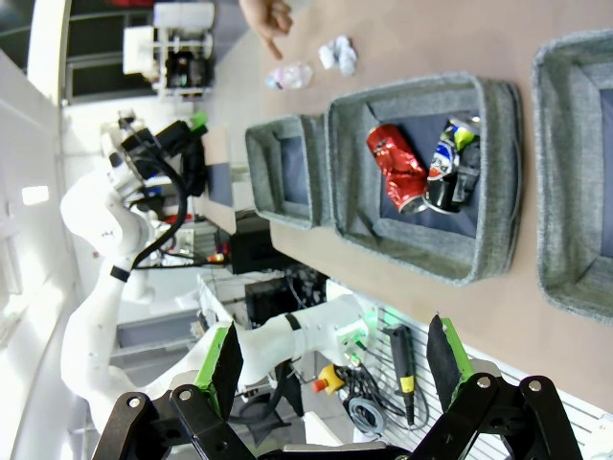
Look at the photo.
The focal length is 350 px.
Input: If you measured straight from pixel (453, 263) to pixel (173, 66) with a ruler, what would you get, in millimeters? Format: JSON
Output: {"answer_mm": 5238}
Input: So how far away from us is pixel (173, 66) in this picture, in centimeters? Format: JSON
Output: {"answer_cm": 448.2}
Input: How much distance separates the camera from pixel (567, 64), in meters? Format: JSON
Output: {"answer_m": 0.229}
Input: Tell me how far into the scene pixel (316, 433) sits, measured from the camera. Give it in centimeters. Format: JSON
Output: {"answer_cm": 104.1}
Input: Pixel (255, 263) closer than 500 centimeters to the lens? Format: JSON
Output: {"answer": true}
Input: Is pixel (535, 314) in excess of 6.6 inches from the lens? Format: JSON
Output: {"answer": true}
